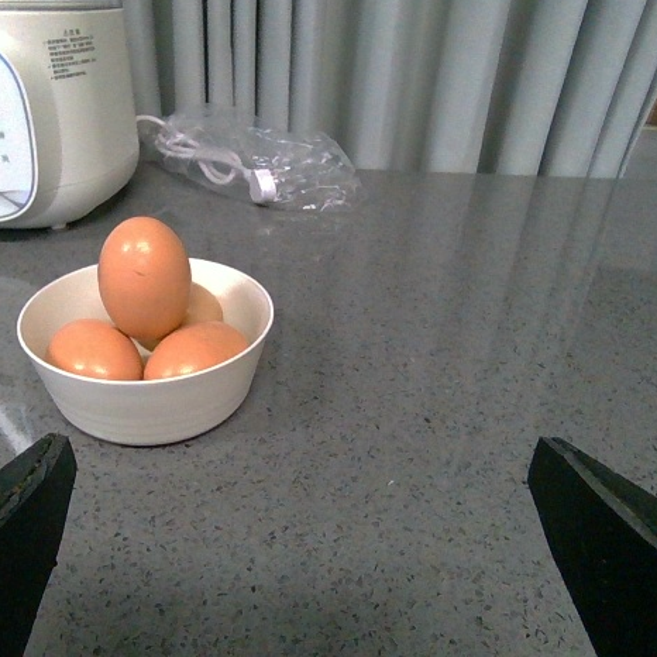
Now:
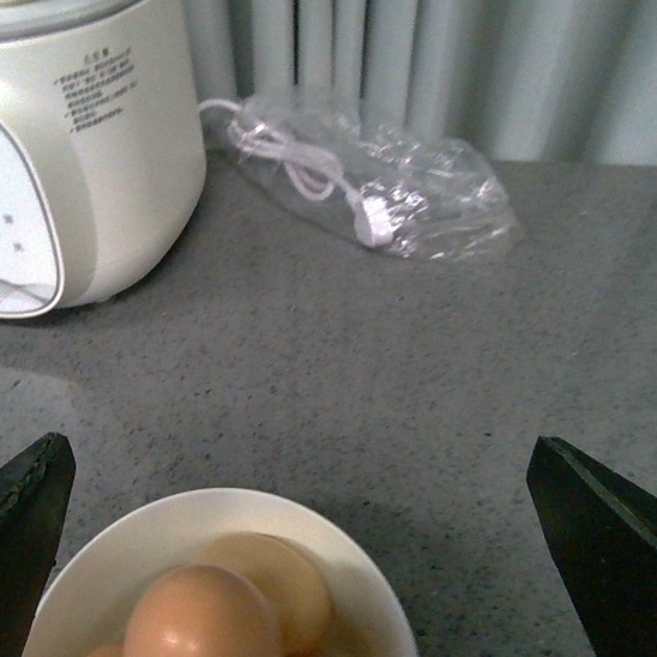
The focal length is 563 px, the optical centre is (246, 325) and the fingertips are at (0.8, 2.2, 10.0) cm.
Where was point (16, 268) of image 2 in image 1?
[1, 177]
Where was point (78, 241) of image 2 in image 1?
[49, 160]
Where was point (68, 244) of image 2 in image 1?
[42, 159]
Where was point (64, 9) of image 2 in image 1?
out of view
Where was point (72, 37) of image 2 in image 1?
[57, 16]
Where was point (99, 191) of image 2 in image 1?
[66, 126]
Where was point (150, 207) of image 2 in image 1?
[99, 151]
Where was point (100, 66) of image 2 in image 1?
[74, 40]
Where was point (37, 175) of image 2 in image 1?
[27, 101]
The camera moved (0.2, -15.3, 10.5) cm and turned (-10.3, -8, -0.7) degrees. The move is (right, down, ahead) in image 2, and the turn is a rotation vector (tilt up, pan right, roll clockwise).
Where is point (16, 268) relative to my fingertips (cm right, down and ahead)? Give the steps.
In image 1: (1, 177)
Lens distortion: small
Without the rotation = (1, 177) rotated by (10.3, 8, 0.7) degrees = (80, 70)
Parallax in y = 70 − 268 = -198 px
Pixels from centre = 70 − 325 = -255 px
Depth = (focal length × move down − pixels from centre × move ahead) / parallax = (563 × (-15.3) − (-255) × 10.5) / (-198) = (-8613.9 − (-2677.5)) / (-198) = -5936.4 / (-198) = 30.0 cm
Right of the camera = (x − centre x) × depth / focal length = (16 − 246) × 30.0 / 563 = -12.3 cm
Down from the camera = (y − centre y) × depth / focal length = (268 − 325) × 30.0 / 563 = -3.0 cm
Offset = (right, down, depth) − fingertips = (-12.3, -3.0, 30.0) − (0.8, 2.2, 10.0) = (-13.1, -5.2, 20.0) cm
Between the fingers? no
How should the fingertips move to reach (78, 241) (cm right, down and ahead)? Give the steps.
In image 1: (49, 160)
Lens distortion: small
Without the rotation = (49, 160) rotated by (10.3, 8, 0.7) degrees = (126, 50)
Parallax in y = 50 − 241 = -191 px
Pixels from centre = 50 − 325 = -275 px
Depth = (focal length × move down − pixels from centre × move ahead) / parallax = (563 × (-15.3) − (-275) × 10.5) / (-191) = (-8613.9 − (-2887.5)) / (-191) = -5726.4 / (-191) = 30.0 cm
Right of the camera = (x − centre x) × depth / focal length = (78 − 246) × 30.0 / 563 = -9.0 cm
Down from the camera = (y − centre y) × depth / focal length = (241 − 325) × 30.0 / 563 = -4.5 cm
Offset = (right, down, depth) − fingertips = (-9.0, -4.5, 30.0) − (0.8, 2.2, 10.0) = (-9.8, -6.7, 20.0) cm
Between the fingers? no
